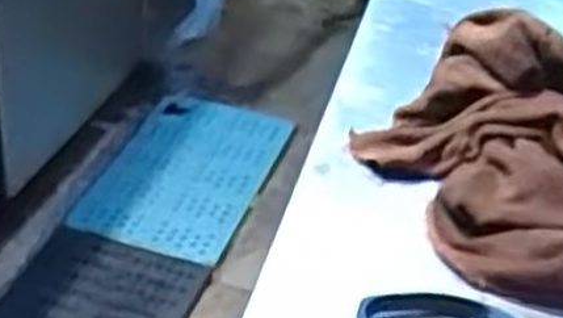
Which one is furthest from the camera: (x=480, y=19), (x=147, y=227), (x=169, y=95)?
(x=169, y=95)

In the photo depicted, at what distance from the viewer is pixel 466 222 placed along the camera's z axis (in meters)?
0.550

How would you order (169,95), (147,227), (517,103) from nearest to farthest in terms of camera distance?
(517,103) → (147,227) → (169,95)

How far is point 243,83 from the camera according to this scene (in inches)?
86.28

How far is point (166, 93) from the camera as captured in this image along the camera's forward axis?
2053mm

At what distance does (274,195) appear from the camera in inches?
73.80

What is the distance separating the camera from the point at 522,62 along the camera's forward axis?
0.618m

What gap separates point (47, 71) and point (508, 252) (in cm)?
141.9

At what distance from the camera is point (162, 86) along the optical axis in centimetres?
209.8

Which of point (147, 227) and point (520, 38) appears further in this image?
point (147, 227)

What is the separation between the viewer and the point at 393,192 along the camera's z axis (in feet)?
2.002

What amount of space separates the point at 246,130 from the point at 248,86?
0.229m

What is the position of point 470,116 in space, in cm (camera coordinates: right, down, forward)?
(11.2, -2.6, 60.7)

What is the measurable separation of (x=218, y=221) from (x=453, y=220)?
1.202m

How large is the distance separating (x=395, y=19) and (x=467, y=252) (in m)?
0.295

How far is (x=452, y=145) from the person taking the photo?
0.604m

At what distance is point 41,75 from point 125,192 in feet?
0.899

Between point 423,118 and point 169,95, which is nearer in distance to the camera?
point 423,118

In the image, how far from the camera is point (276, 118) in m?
1.994

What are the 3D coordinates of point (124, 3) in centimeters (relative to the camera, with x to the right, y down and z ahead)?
(-28.5, -28.1, 179.5)

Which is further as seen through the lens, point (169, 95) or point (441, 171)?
point (169, 95)

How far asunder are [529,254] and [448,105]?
12.9 cm

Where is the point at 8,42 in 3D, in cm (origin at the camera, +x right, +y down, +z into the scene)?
(-49.3, -21.0, 178.2)
